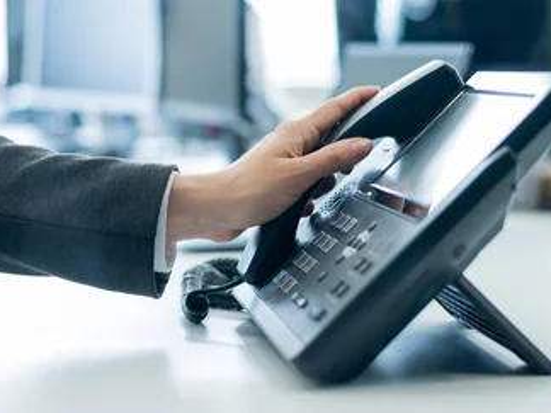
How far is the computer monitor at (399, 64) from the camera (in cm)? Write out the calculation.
Endpoints: (340, 69), (472, 52)
Real size: about 18.0 cm
Size in pixels = sqrt((472 - 340)^2 + (69 - 52)^2) = 133 px
Focal length: about 1110 px
Distance from the camera = focal length * real size / size in pixels = 1110 * 18.0 / 133 = 150.2 cm
